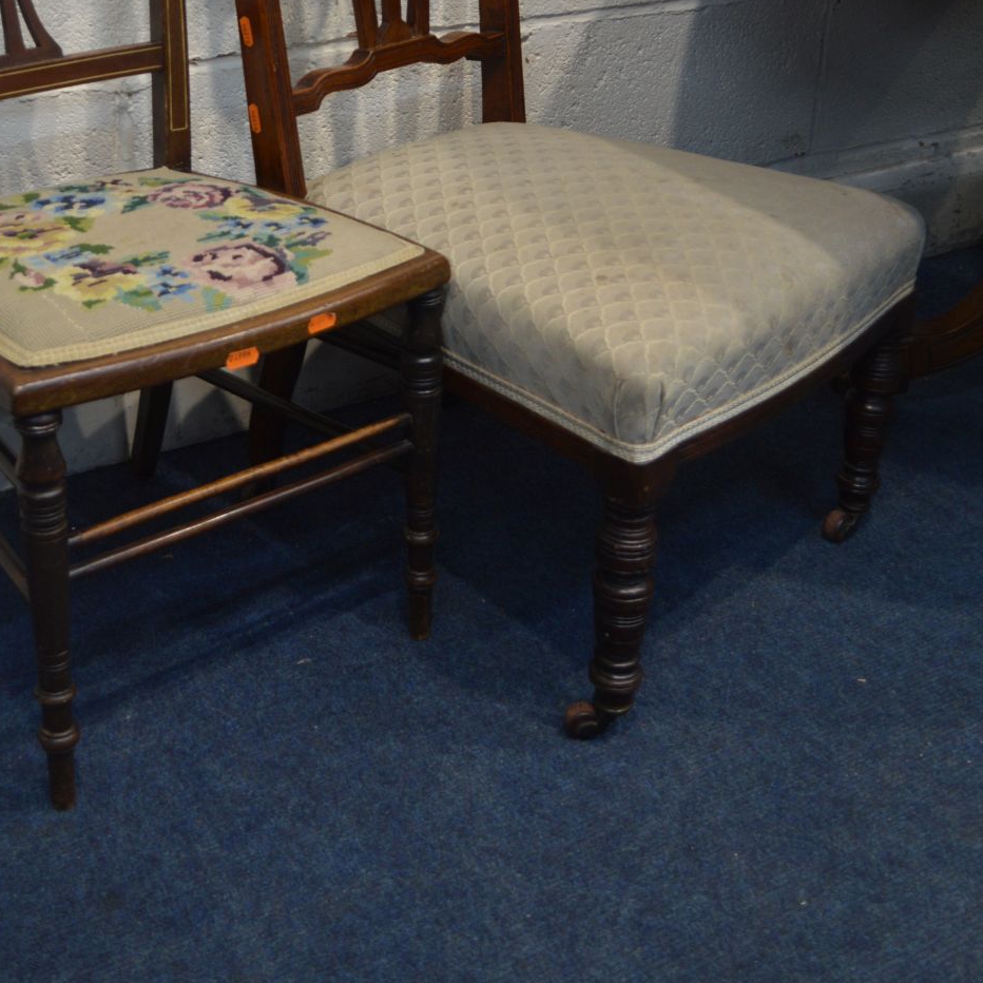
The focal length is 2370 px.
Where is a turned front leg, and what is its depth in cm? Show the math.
Pixel: (46, 593)
Opposite edges: (36, 418), (62, 806)
Apparent span = √((62 - 36)² + (806 - 418)²) = 389 px
Physical span ≈ 32.4 cm
Depth = focal length × physical span / apparent span = 2370 × 32.4 / 389 = 197.4 cm
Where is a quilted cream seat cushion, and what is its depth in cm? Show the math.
Pixel: (635, 273)
Opposite edges: (315, 193), (886, 307)
Apparent span = √((886 - 315)² + (307 - 193)²) = 582 px
Physical span ≈ 53.3 cm
Depth = focal length × physical span / apparent span = 2370 × 53.3 / 582 = 217.0 cm
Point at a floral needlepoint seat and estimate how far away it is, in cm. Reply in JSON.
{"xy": [134, 259], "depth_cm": 208.7}
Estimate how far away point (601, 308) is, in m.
2.07
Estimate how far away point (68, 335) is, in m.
1.96
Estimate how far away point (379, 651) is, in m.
2.29
